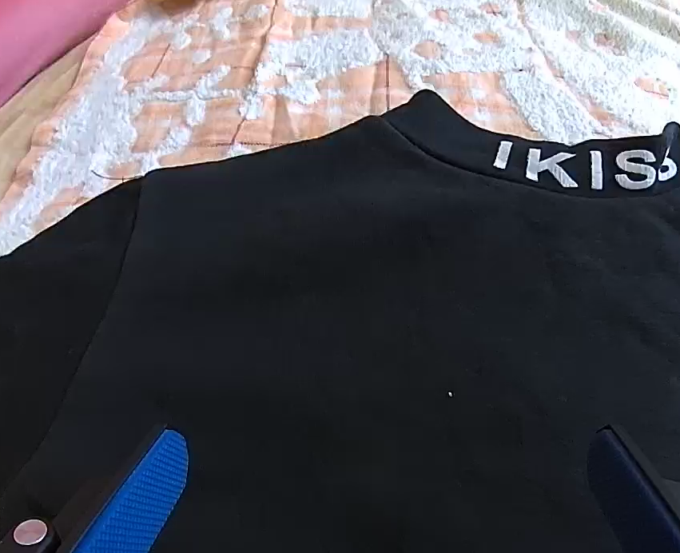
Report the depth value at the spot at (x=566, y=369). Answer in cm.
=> Depth: 15.0 centimetres.
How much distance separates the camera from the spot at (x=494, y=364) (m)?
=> Somewhere near 0.154 metres.
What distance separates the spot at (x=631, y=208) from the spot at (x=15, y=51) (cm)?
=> About 44.8 centimetres, straight-line.
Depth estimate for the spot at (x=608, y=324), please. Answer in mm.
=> Maybe 157 millimetres.
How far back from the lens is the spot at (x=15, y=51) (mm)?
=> About 314 millimetres from the camera.
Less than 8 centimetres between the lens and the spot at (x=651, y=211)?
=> No
